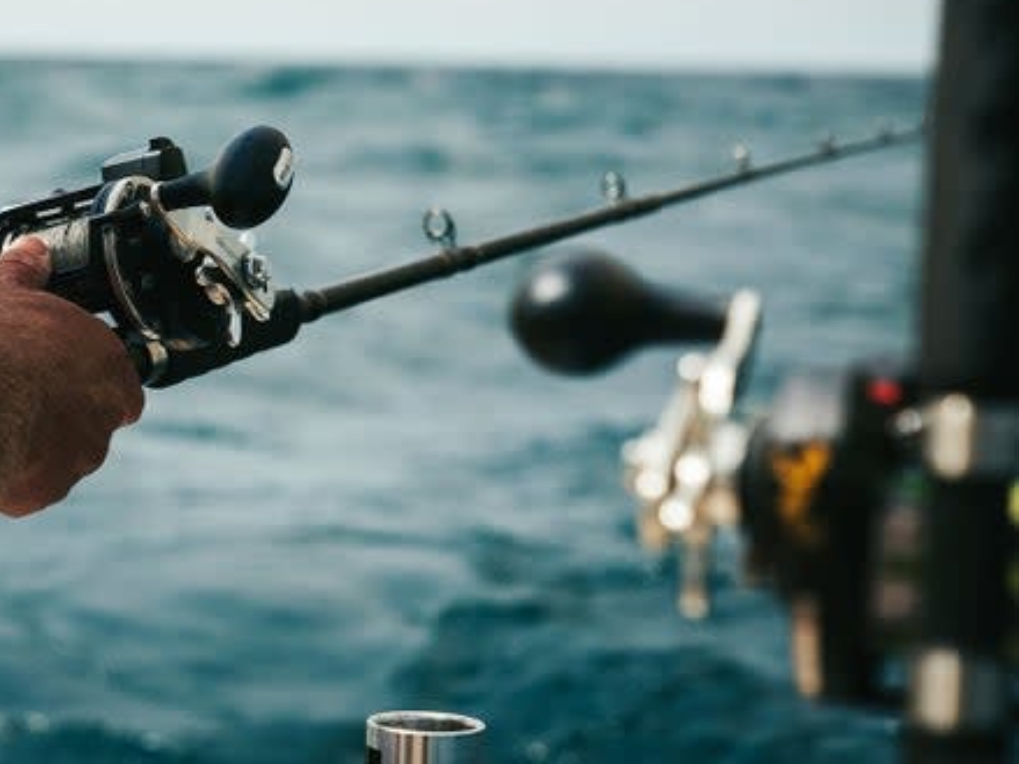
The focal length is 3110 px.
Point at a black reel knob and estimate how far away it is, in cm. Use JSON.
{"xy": [602, 314], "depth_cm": 92.4}
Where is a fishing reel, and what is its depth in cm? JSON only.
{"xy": [767, 470], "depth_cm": 84.3}
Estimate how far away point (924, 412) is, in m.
0.81
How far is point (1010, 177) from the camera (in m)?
0.79
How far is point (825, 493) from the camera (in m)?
0.83
